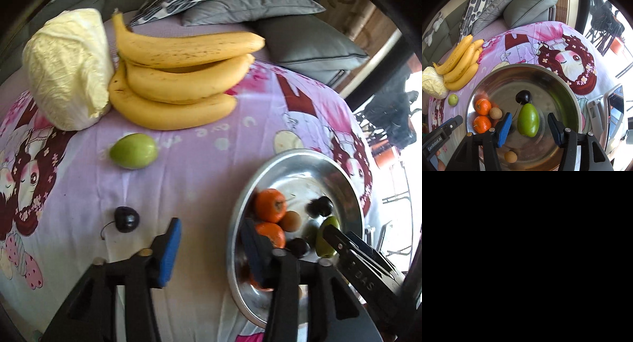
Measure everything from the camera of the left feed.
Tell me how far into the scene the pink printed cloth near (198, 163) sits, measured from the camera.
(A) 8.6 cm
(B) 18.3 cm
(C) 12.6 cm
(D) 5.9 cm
B
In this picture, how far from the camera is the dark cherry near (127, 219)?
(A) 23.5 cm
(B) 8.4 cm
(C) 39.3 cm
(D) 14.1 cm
D
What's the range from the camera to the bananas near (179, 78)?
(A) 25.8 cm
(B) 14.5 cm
B
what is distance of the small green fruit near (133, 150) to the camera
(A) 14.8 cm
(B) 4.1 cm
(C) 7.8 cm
A
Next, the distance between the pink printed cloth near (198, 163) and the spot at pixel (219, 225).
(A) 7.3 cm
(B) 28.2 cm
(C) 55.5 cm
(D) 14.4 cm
A
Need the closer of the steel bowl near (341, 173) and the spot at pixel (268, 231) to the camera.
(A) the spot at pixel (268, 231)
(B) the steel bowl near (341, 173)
A
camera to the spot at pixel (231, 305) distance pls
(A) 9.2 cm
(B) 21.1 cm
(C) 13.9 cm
C
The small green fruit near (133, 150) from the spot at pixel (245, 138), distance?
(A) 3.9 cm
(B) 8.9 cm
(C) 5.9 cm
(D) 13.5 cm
D
